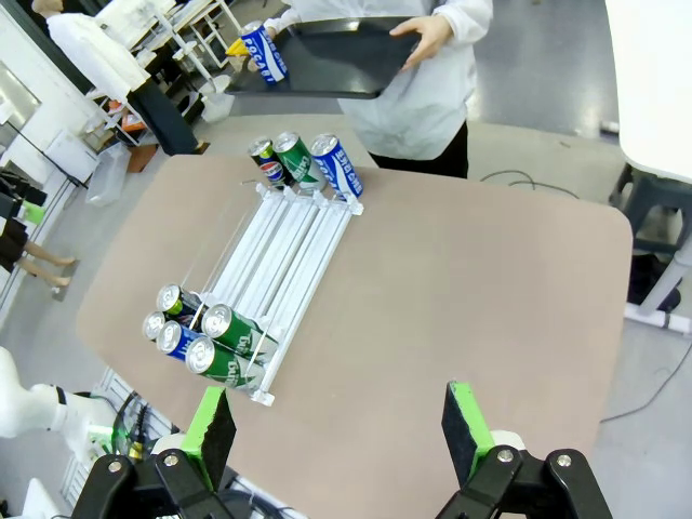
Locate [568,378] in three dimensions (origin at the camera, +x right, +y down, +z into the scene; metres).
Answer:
(0.292, 0.144, 0.450)

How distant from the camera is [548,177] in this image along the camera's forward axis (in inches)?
61.86

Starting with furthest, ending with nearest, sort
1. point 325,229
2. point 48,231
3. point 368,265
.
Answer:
point 48,231, point 325,229, point 368,265

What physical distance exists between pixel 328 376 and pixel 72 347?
257.9 cm

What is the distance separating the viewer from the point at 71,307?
8.136ft

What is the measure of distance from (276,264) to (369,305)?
0.20 meters

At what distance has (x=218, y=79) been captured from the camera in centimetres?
298.4

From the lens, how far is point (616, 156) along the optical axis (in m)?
1.48

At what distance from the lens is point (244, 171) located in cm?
88.9

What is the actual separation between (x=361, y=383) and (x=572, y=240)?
0.38m

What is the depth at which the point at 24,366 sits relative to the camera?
2481mm

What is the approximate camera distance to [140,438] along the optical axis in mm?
819

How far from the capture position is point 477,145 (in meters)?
1.79

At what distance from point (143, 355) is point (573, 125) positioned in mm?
2000

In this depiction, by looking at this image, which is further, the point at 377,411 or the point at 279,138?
the point at 279,138

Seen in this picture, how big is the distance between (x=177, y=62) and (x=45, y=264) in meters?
2.19

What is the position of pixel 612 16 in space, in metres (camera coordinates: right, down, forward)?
(0.726, -0.692, 0.732)

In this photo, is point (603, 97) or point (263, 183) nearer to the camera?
point (263, 183)

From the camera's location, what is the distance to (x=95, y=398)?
93.4cm

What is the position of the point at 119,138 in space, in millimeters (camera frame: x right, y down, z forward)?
(-2060, -1185, 3017)

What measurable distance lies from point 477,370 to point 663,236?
1372mm

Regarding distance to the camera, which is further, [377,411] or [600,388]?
[377,411]

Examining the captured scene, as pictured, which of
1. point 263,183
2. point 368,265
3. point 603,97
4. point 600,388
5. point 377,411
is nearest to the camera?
point 600,388
